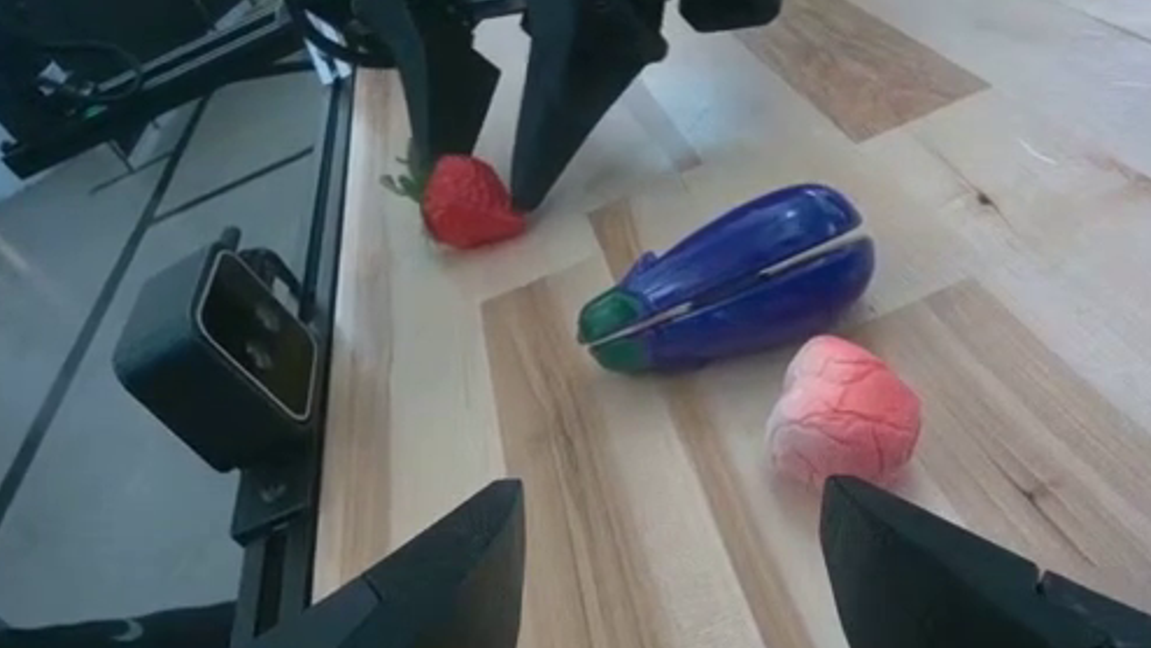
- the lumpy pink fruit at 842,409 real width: 0.026 m.
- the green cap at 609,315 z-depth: 0.186 m.
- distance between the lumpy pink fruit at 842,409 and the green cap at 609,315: 0.065 m.
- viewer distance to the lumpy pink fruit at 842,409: 0.141 m.
